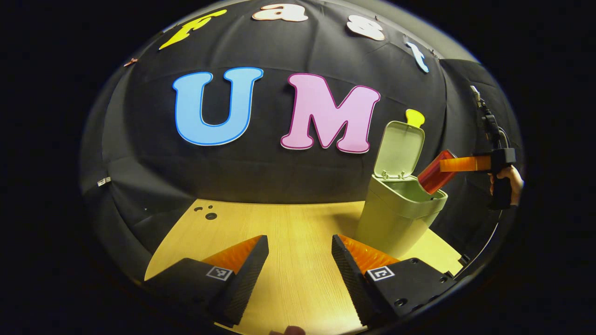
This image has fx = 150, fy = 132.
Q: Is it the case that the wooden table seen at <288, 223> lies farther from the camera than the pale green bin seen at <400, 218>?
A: Yes
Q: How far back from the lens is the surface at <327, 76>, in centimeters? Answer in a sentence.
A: The distance between the lens and the surface at <327, 76> is 40.2 cm.
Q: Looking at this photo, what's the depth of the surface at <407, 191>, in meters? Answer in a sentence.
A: Relative to the camera, the surface at <407, 191> sits at a depth of 0.445 m.
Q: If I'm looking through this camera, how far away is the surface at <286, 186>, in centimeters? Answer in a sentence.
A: The surface at <286, 186> is at a depth of 58.9 cm.
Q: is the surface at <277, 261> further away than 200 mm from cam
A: Yes
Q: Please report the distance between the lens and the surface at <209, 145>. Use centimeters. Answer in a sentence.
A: The surface at <209, 145> lies at roughly 44.3 cm from the camera.
